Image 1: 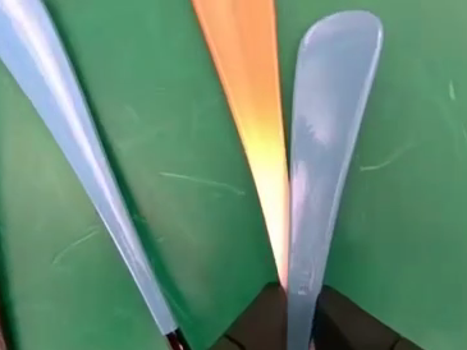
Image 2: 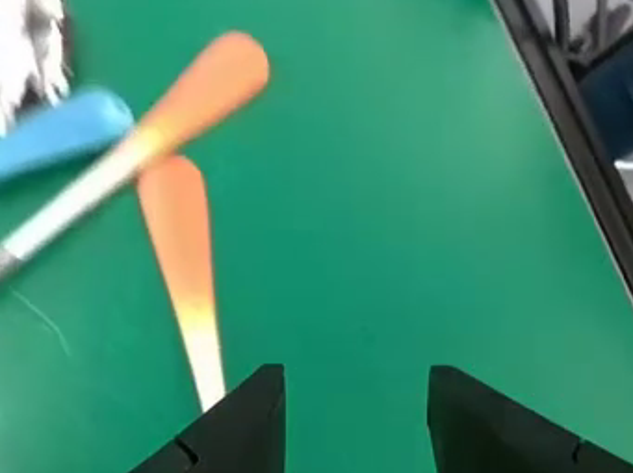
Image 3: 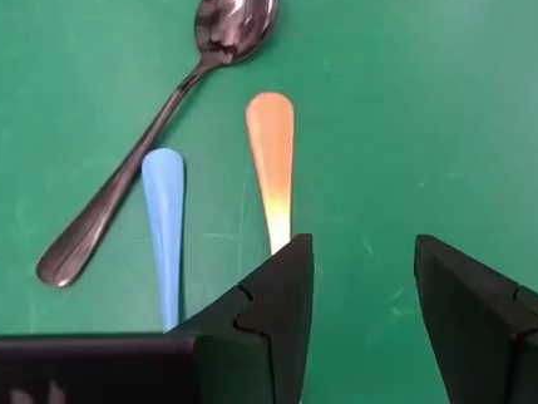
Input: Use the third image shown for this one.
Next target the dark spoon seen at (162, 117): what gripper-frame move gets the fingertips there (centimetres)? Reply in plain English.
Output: It needs 8.5 cm to the left, 2.0 cm up and 8.5 cm forward.
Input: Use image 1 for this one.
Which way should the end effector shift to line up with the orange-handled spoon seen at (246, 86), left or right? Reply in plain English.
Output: Left!
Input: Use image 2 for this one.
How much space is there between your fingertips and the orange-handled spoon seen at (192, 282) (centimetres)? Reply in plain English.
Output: roughly 8.9 cm
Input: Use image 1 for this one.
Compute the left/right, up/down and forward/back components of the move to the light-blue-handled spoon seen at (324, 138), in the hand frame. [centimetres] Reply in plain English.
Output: Move the gripper 0.5 cm to the right, 4.3 cm up and 0.2 cm forward.
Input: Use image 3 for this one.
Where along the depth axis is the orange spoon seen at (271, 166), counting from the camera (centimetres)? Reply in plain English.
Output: The depth is 18.1 cm.
